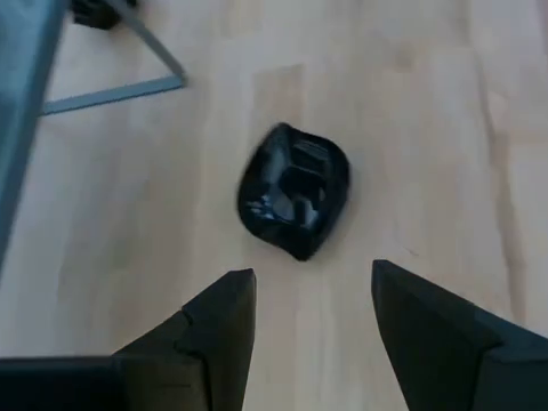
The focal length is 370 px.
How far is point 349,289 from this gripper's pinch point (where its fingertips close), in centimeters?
16.4

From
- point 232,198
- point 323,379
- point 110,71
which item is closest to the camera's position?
point 323,379

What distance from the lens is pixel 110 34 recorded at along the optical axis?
1.451 feet

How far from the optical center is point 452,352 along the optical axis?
6.5cm

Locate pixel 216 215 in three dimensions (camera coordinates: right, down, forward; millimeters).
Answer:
(-49, 8, 317)

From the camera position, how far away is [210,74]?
37.1 centimetres

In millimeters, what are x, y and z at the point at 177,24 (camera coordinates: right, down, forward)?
(-107, -201, 411)

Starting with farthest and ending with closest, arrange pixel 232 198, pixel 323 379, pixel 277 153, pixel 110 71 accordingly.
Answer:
pixel 110 71 → pixel 232 198 → pixel 277 153 → pixel 323 379

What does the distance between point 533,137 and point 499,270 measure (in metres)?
0.098

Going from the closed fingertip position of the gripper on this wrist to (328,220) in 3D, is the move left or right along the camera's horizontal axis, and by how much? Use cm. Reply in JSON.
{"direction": "right", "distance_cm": 2.8}

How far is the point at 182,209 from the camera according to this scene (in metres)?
0.331

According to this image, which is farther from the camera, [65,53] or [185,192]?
[65,53]

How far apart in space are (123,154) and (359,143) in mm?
234

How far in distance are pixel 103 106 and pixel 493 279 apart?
40.3cm

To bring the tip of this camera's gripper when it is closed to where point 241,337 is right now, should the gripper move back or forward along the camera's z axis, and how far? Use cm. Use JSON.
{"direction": "back", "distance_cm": 2.5}

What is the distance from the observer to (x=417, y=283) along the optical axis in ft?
0.283

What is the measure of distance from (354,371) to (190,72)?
316mm

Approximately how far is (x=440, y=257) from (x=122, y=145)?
1.028 feet

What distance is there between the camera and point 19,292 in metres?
0.362

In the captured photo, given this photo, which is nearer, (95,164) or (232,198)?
(232,198)

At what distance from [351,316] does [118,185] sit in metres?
0.253

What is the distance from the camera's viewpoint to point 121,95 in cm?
40.2

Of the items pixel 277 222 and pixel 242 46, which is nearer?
pixel 277 222

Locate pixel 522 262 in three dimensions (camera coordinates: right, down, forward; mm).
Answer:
(159, 36, 233)

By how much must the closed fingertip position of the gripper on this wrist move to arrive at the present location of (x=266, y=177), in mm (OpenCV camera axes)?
(-16, -41, 164)

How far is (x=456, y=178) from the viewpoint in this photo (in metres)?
0.263

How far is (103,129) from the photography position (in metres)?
0.396
